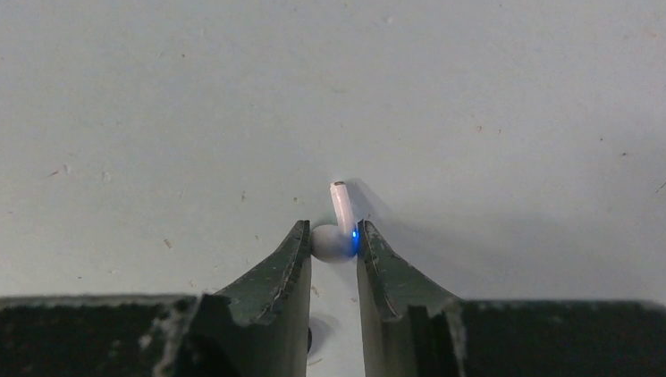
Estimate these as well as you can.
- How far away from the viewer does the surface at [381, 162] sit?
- 6 in
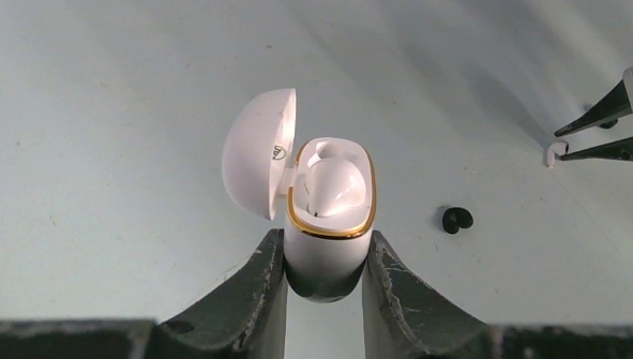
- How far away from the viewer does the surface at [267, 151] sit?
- 4 in
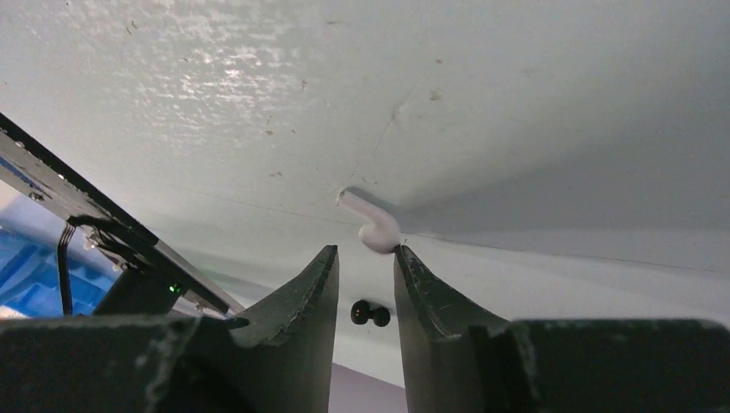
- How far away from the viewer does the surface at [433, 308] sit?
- 3 in
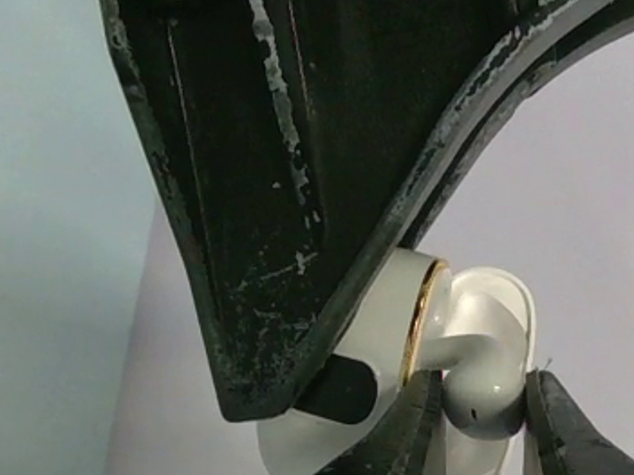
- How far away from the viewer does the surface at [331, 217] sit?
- 5 in
